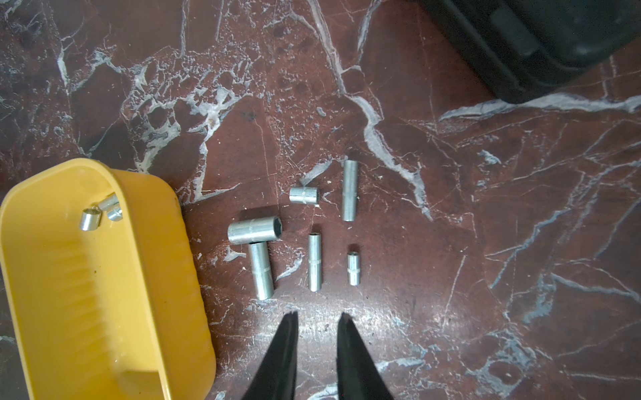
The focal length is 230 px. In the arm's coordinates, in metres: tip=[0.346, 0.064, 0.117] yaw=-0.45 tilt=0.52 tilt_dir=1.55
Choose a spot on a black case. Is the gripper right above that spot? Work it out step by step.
Black case: at (528, 45)
Spot straight below the gripper: (344, 259)
Error right in the image ≈ 0.100 m
Error up in the image ≈ 0.124 m
Image right, in the arm's axes = (cos(yaw), sin(yaw)) = (cos(-0.45), sin(-0.45)) = (0.900, -0.435)
Image up, in the arm's axes = (-sin(yaw), cos(yaw)) = (0.435, 0.900)
Move = error right × image right + error up × image up = 0.100 × (0.900, -0.435) + 0.124 × (0.435, 0.900) = (0.144, 0.068) m
Target = tip + move = (0.346, 0.064) + (0.144, 0.068) = (0.490, 0.132) m
Length of the move = √(0.144² + 0.068²) = 0.159 m
Lined up (within 0.02 m)? 0.159 ≥ 0.02, so no
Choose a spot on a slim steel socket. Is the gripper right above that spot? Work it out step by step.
Slim steel socket: at (261, 229)
Spot straight below the gripper: (344, 259)
Error right in the image ≈ -0.071 m
Error up in the image ≈ 0.025 m
Image right, in the arm's axes = (cos(yaw), sin(yaw)) = (cos(-0.45), sin(-0.45)) = (0.900, -0.435)
Image up, in the arm's axes = (-sin(yaw), cos(yaw)) = (0.435, 0.900)
Move = error right × image right + error up × image up = -0.071 × (0.900, -0.435) + 0.025 × (0.435, 0.900) = (-0.053, 0.053) m
Target = tip + move = (0.346, 0.064) + (-0.053, 0.053) = (0.293, 0.117) m
Length of the move = √((-0.053)² + 0.053²) = 0.075 m
Lined up (within 0.02 m)? 0.075 ≥ 0.02, so no
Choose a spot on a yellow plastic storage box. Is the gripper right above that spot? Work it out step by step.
Yellow plastic storage box: at (103, 289)
Spot straight below the gripper: (344, 259)
Error right in the image ≈ -0.278 m
Error up in the image ≈ -0.050 m
Image right, in the arm's axes = (cos(yaw), sin(yaw)) = (cos(-0.45), sin(-0.45)) = (0.900, -0.435)
Image up, in the arm's axes = (-sin(yaw), cos(yaw)) = (0.435, 0.900)
Move = error right × image right + error up × image up = -0.278 × (0.900, -0.435) + (-0.050) × (0.435, 0.900) = (-0.272, 0.076) m
Target = tip + move = (0.346, 0.064) + (-0.272, 0.076) = (0.074, 0.140) m
Length of the move = √((-0.272)² + 0.076²) = 0.282 m
Lined up (within 0.02 m)? 0.282 ≥ 0.02, so no
